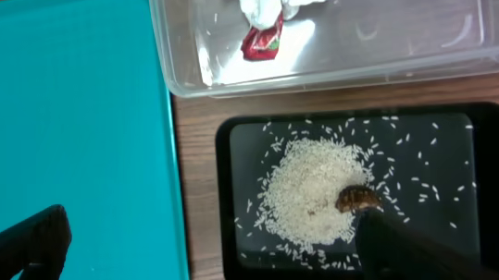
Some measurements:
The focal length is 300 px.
(1) lateral offset of the black tray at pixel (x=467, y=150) from the gripper fingers, in inches?
Solution: right by 10.2 inches
(2) Distance the end effector must still advance to draw even with the black tray, in inches?
Solution: 7.4 inches
